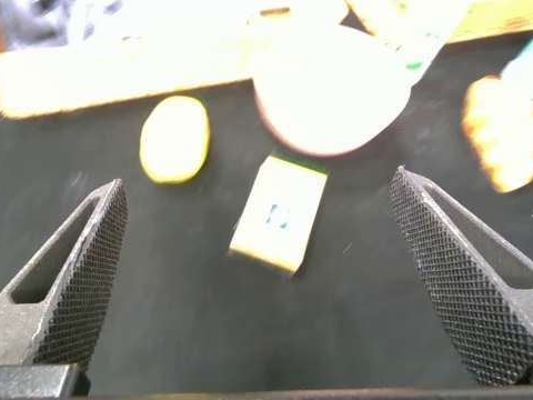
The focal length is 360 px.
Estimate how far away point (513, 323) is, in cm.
7.0
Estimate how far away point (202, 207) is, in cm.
33.4
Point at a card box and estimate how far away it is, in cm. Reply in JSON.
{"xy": [278, 213], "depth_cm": 31.7}
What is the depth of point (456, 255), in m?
0.087
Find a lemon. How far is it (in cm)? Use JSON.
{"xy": [174, 138], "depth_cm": 33.2}
